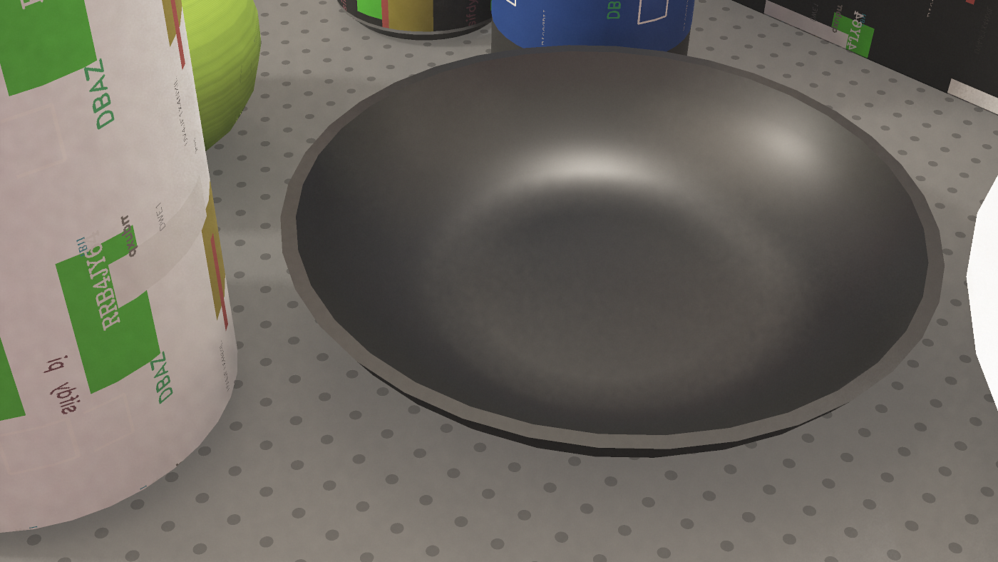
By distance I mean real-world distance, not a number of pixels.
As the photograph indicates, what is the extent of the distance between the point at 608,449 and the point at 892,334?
0.206 feet

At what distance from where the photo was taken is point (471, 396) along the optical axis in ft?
0.753

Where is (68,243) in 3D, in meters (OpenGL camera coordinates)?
(-0.062, 0.005, -0.178)

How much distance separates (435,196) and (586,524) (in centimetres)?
9.2

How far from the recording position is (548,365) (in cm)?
24.3

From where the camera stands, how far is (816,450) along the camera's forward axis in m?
0.232

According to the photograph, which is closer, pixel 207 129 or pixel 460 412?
pixel 460 412

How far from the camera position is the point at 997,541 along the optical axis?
21.7cm

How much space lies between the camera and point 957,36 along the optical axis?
0.322m

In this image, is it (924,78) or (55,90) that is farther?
(924,78)

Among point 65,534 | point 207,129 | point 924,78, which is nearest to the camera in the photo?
point 65,534

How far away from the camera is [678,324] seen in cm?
25.3

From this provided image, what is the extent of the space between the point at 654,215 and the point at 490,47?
0.301 ft

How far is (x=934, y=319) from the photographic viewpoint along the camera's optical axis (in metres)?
0.262

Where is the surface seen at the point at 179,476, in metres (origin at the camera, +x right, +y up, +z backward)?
(-0.058, -0.036, -0.225)

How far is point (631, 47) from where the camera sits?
1.017 ft

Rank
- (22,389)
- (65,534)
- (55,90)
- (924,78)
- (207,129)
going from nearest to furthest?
1. (55,90)
2. (22,389)
3. (65,534)
4. (207,129)
5. (924,78)

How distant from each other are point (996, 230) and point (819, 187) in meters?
0.038

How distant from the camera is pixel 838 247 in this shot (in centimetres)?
26.0

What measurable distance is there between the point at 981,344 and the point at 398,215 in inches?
4.81

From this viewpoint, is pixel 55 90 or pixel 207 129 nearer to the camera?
pixel 55 90

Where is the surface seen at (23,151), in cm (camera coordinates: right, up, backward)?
(-6.4, 1.7, -16.5)

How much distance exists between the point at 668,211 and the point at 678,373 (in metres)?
0.053
